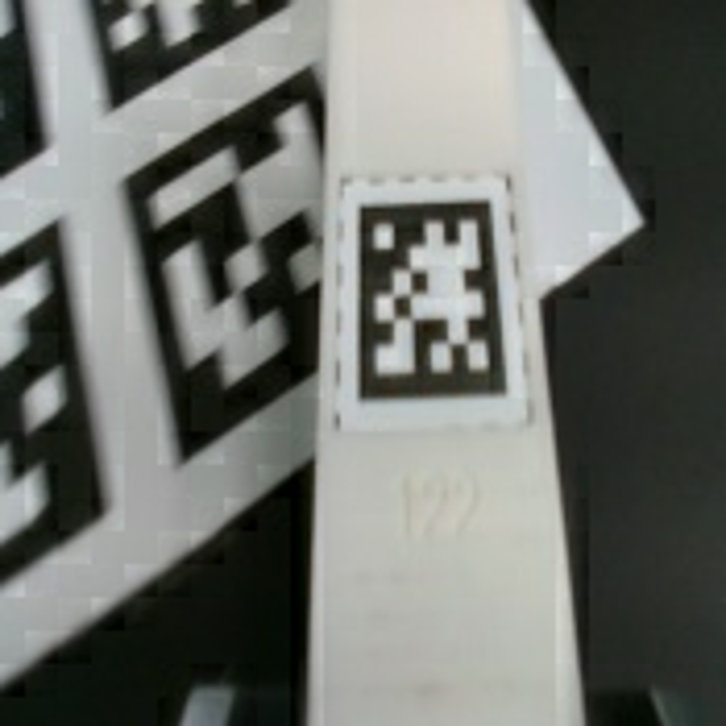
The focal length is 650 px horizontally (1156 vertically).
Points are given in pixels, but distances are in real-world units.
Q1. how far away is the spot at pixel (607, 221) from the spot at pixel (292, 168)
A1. Looks like 7.0 centimeters.

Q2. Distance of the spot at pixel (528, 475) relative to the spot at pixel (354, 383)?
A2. Looks like 2.4 centimeters.

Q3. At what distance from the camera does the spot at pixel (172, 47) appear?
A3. Estimated at 16.8 centimeters.

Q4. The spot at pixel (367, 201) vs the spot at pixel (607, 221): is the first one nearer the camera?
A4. Yes.

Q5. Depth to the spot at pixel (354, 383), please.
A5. About 8.9 centimeters.

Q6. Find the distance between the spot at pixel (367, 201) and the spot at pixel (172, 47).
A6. About 9.0 centimeters.

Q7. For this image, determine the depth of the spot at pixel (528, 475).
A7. I'd estimate 8.3 centimeters.

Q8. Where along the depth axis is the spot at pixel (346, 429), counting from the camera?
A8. Around 8.7 centimeters.

